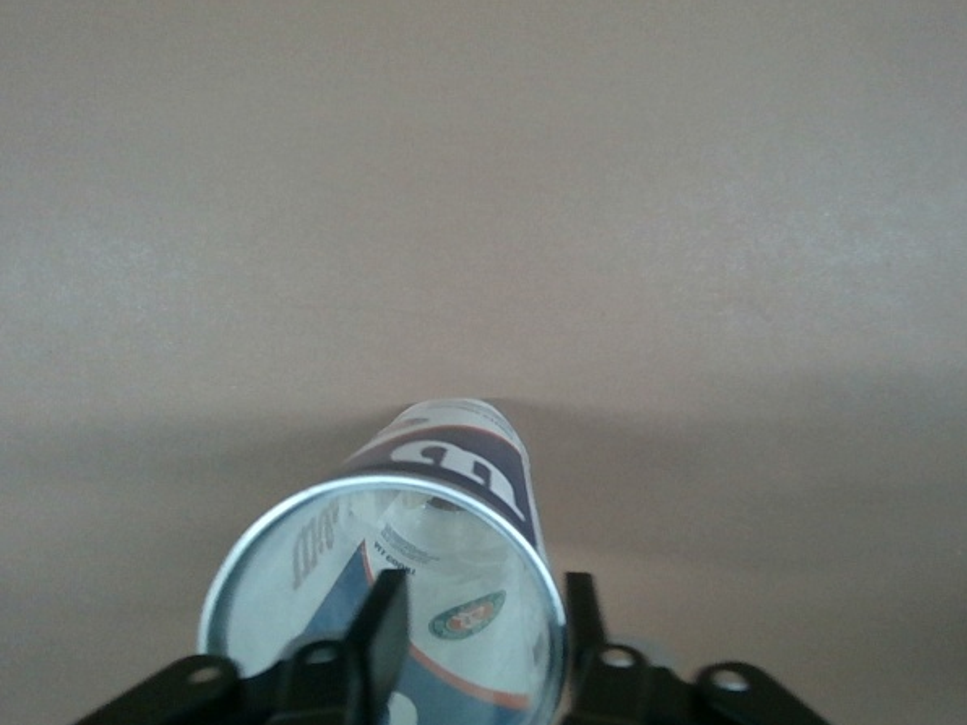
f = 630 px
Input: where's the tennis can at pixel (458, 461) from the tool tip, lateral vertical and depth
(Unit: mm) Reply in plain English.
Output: You'd move 9 mm left, 39 mm up and 28 mm forward.
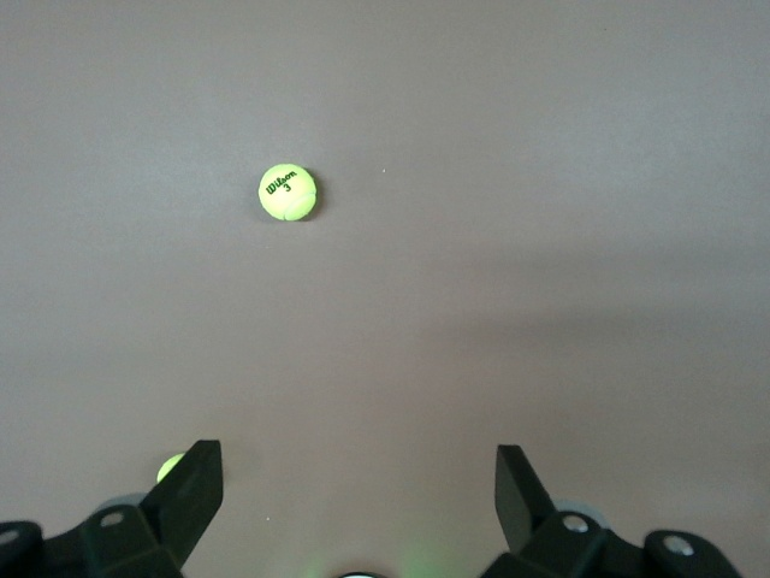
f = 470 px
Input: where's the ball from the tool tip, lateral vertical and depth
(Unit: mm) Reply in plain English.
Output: You'd move 109 mm left, 148 mm up and 400 mm forward.
